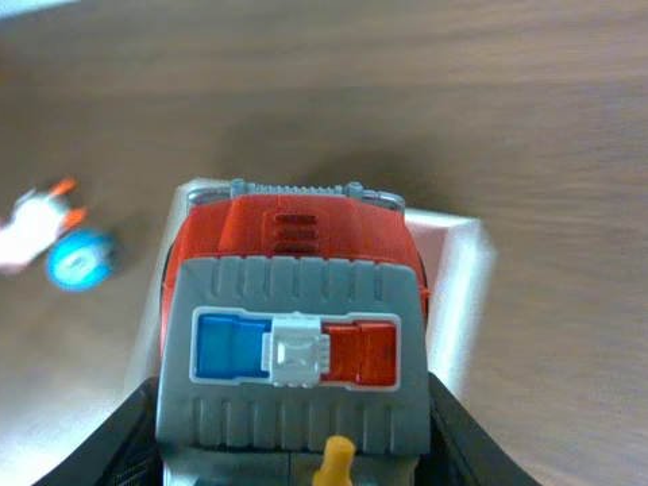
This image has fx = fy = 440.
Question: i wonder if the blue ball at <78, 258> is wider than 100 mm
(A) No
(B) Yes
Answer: A

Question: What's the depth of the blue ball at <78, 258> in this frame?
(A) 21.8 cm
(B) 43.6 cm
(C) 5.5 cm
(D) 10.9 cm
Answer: B

